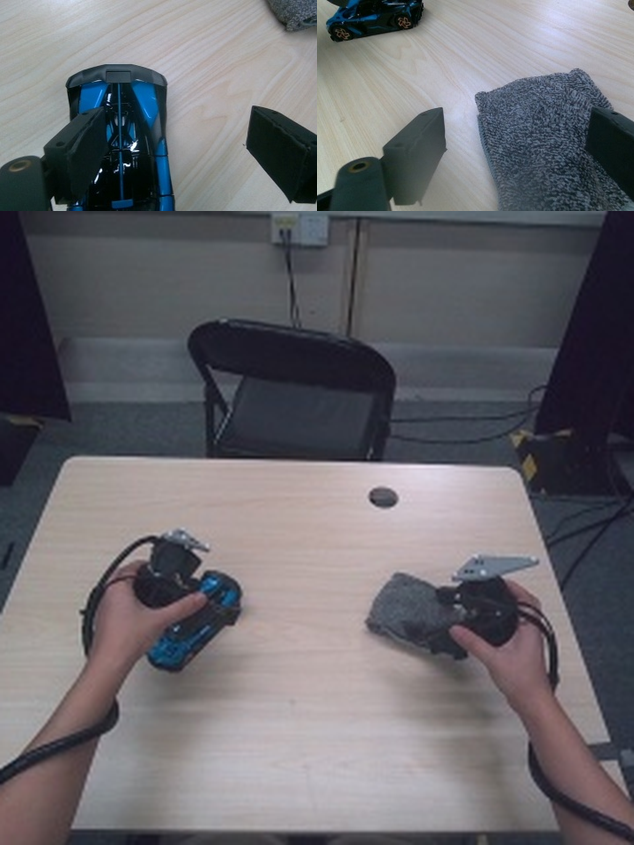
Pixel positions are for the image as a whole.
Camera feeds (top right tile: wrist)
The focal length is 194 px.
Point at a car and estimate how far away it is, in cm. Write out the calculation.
Pixel: (374, 14)
Edges: (327, 20), (419, 20)
Span in the image = 419 − 327 = 92 px
Physical span ≈ 12.3 cm
Depth = focal length × physical span / span in the image = 194 × 12.3 / 92 = 25.9 cm
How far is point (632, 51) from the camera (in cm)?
20.8
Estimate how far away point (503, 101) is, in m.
0.156
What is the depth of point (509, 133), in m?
0.138
